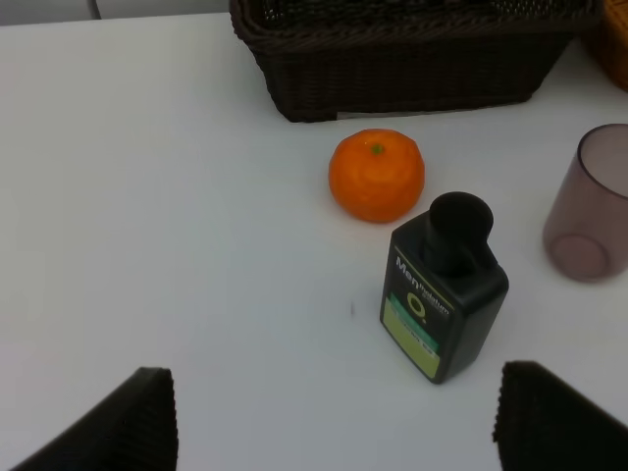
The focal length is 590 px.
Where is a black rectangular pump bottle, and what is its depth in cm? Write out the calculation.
Position in the image: (445, 285)
Endpoints: (404, 224), (487, 334)
Span in the image = √((487 − 404)² + (334 − 224)²) = 138 px
True span ≈ 8.1 cm
Depth = focal length × true span / span in the image = 590 × 8.1 / 138 = 34.6 cm
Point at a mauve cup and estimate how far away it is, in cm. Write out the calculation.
Position in the image: (585, 235)
Endpoints: (585, 135), (585, 281)
Span in the image = 281 − 135 = 146 px
True span ≈ 10.5 cm
Depth = focal length × true span / span in the image = 590 × 10.5 / 146 = 42.4 cm
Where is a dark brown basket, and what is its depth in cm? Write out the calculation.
Position in the image: (332, 58)
Endpoints: (256, 60), (554, 60)
Span in the image = 554 − 256 = 298 px
True span ≈ 25.0 cm
Depth = focal length × true span / span in the image = 590 × 25.0 / 298 = 49.5 cm
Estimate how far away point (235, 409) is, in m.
0.376
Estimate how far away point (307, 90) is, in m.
0.502
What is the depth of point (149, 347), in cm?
40.1
